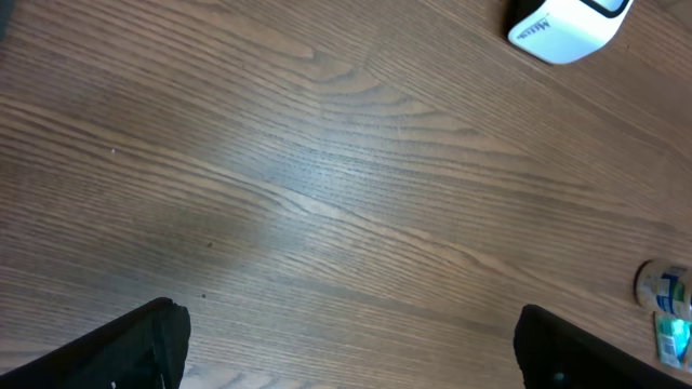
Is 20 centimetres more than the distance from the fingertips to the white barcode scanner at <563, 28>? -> No.
